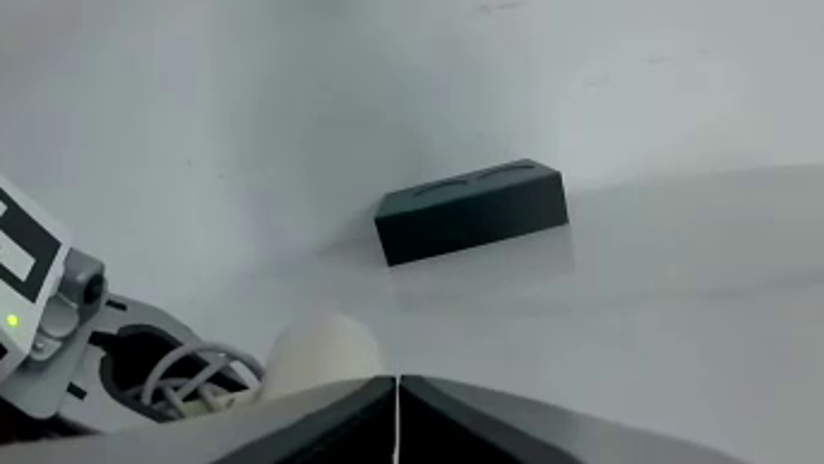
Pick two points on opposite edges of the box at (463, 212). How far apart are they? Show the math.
Real size: about 24.2 cm
Edges: (377, 234), (563, 187)
Apparent size = sqrt((563 - 377)^2 + (234 - 187)^2) = 192 px
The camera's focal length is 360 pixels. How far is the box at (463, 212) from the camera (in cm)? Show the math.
Depth = focal length * real size / apparent size = 360 * 24.2 / 192 = 45.4 cm
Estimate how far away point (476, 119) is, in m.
0.56
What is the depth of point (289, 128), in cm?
58.7
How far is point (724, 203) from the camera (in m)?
0.36
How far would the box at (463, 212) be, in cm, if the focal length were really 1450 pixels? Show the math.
Depth = focal length * real size / apparent size = 1450 * 24.2 / 192 = 182.8 cm
